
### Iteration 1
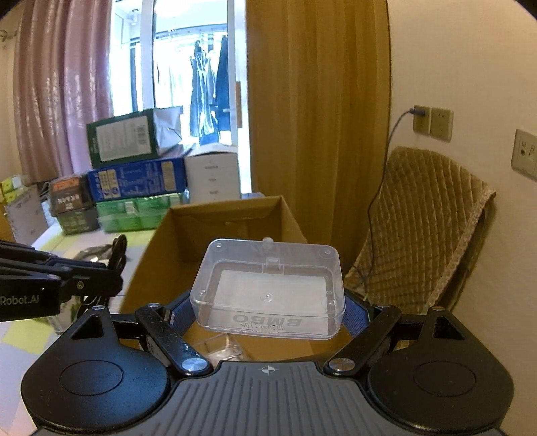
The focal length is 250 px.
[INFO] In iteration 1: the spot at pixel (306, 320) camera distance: 11 centimeters

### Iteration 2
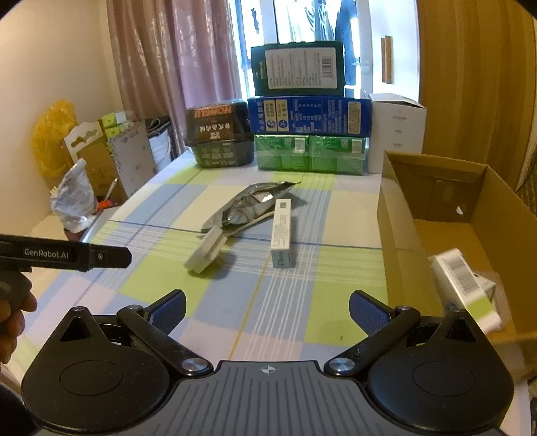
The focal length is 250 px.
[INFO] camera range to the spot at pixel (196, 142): 62 centimeters

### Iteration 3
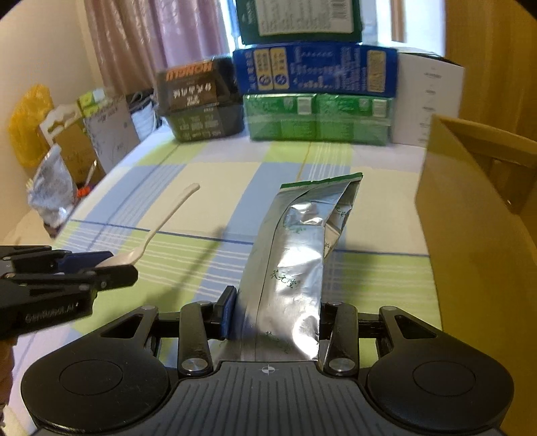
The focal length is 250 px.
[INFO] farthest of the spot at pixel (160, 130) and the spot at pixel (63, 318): the spot at pixel (160, 130)
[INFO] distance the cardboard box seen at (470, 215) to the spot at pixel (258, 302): 17 centimeters
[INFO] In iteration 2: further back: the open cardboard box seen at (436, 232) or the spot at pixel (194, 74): the spot at pixel (194, 74)

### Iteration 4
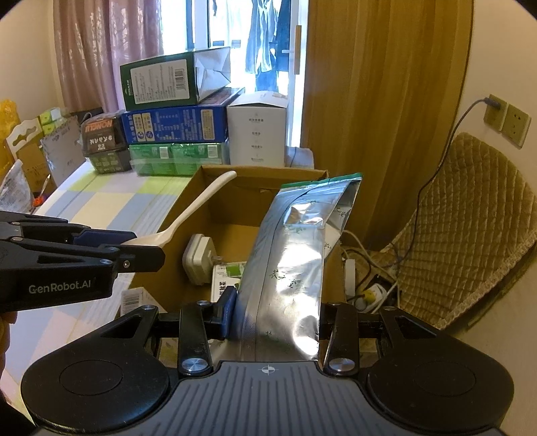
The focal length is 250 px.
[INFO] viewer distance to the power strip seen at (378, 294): 65 centimeters
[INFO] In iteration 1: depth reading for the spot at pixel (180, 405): 4 centimeters
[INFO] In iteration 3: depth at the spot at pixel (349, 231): 29 centimeters
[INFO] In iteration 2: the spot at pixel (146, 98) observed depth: 161 centimeters
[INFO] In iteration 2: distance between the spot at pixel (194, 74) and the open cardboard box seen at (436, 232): 167 centimeters
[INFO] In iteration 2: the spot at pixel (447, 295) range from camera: 14 centimeters
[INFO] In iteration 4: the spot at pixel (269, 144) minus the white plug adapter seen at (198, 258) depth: 21 centimeters
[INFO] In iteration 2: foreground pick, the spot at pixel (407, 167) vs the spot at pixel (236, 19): the spot at pixel (407, 167)
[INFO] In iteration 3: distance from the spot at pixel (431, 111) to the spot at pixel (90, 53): 218 centimeters
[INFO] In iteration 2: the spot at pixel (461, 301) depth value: 13 centimeters
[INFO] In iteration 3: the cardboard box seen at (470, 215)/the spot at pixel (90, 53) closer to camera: the cardboard box seen at (470, 215)
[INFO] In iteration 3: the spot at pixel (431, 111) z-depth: 35 centimeters
